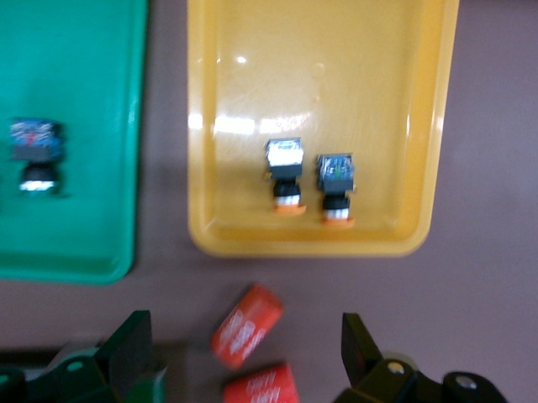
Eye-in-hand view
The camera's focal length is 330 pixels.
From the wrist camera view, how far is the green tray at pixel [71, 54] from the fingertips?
Close to 12.6 in.

